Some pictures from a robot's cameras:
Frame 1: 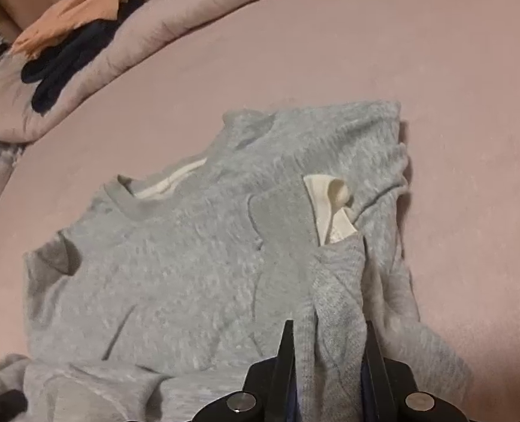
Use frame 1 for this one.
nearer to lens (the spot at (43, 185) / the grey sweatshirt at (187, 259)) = The grey sweatshirt at (187, 259)
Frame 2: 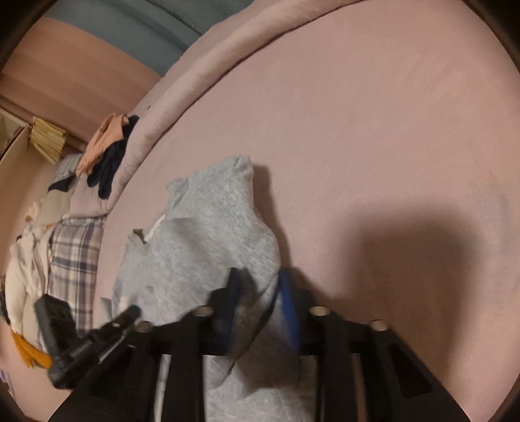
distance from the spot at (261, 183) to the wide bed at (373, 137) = 9.8 centimetres
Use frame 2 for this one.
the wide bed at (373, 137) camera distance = 11.4 centimetres
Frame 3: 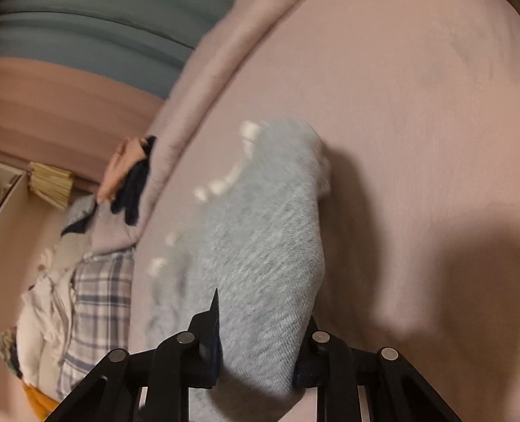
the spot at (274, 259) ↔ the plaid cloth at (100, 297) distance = 89.9 centimetres
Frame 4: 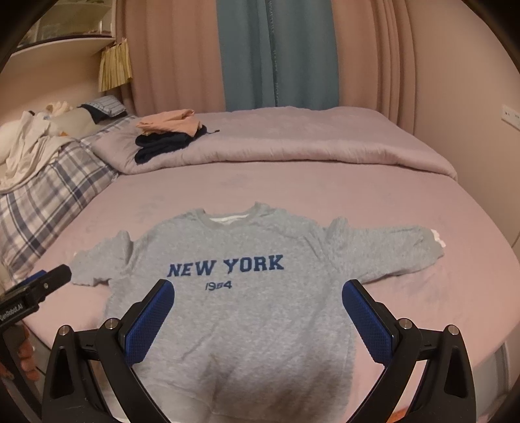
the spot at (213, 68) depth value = 106.1 centimetres
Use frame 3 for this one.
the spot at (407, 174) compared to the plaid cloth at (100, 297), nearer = The spot at (407, 174)
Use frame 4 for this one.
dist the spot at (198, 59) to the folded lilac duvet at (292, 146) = 110.3 centimetres
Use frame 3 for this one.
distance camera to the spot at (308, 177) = 11.0 centimetres
